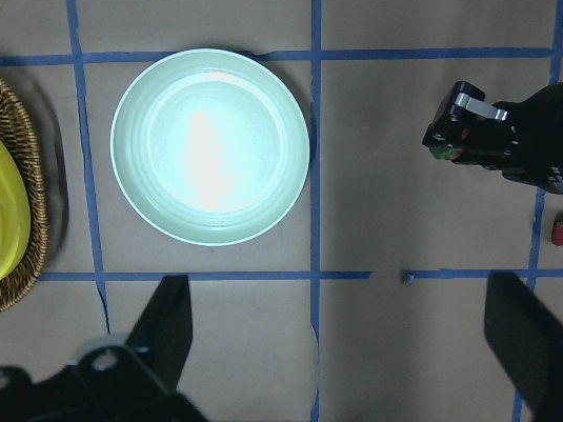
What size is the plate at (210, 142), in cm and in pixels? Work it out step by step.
Real span: about 19.5 cm
Edge pixels: (111, 147), (308, 147)
Apparent span = 308 - 111 = 197 px
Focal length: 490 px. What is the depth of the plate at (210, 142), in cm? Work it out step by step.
Depth = focal length * real span / apparent span = 490 * 19.5 / 197 = 48.5 cm
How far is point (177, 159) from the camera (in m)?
0.503
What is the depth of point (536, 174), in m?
0.304
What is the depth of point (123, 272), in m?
0.538
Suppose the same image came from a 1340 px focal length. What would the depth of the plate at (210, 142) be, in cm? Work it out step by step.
Depth = focal length * real span / apparent span = 1340 * 19.5 / 197 = 132.6 cm
